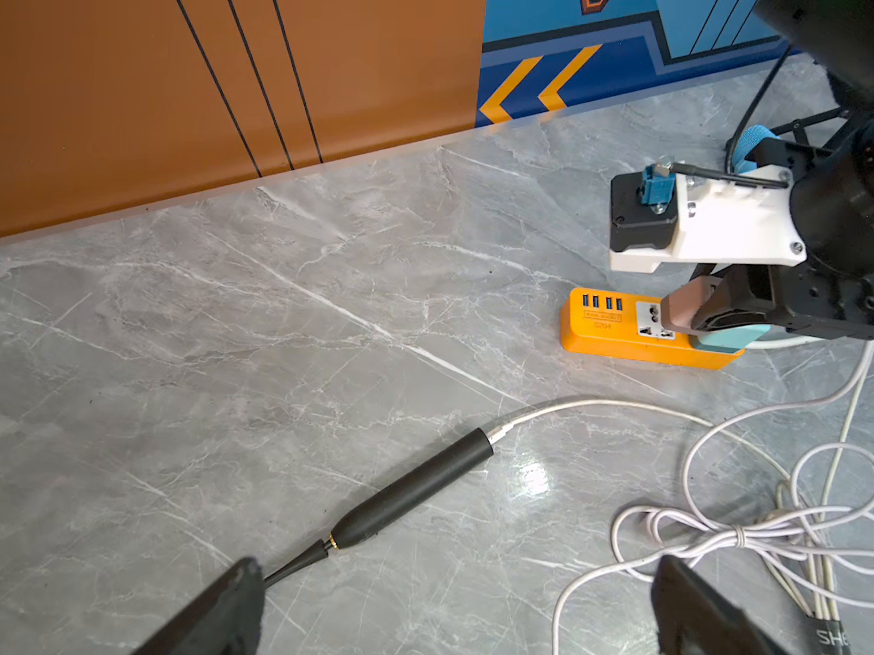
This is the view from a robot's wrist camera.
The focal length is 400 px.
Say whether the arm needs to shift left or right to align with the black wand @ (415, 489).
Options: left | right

left

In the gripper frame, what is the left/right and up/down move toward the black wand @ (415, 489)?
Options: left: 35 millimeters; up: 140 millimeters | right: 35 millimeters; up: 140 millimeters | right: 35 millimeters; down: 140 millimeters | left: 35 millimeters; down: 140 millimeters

left: 35 millimeters; down: 140 millimeters

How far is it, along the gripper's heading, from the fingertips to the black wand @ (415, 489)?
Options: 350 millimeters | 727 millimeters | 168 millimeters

168 millimeters

